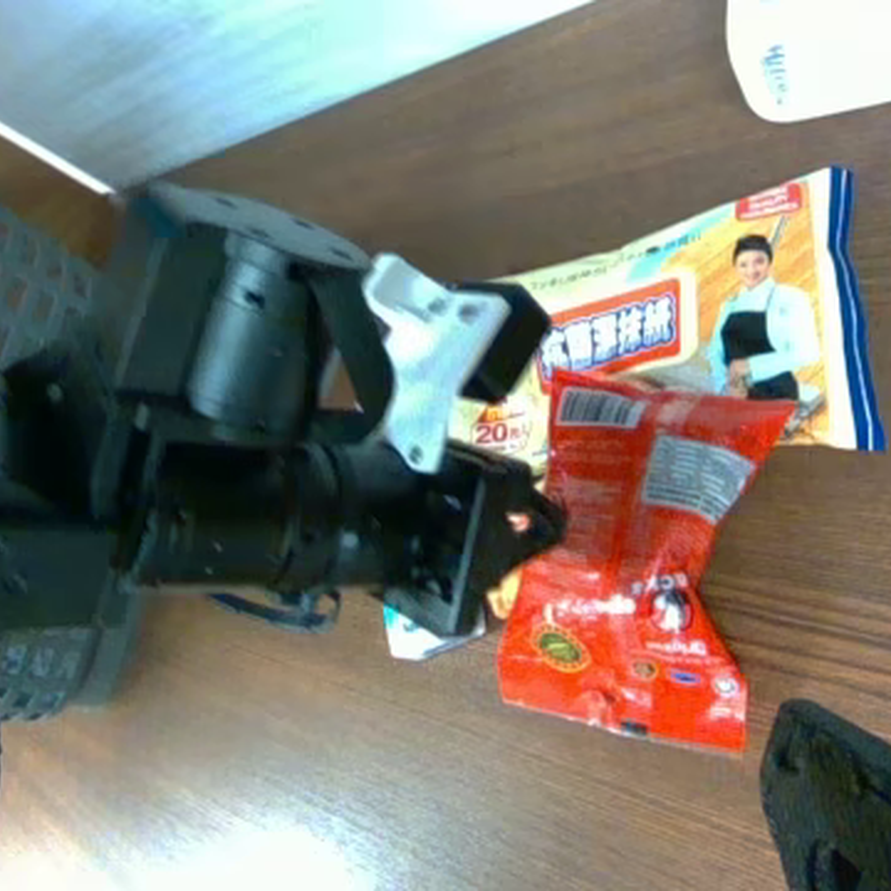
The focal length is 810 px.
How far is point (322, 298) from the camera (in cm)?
22.1
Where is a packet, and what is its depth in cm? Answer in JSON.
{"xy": [617, 664], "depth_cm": 35.4}
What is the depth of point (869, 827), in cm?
7.5
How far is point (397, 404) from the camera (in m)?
0.302
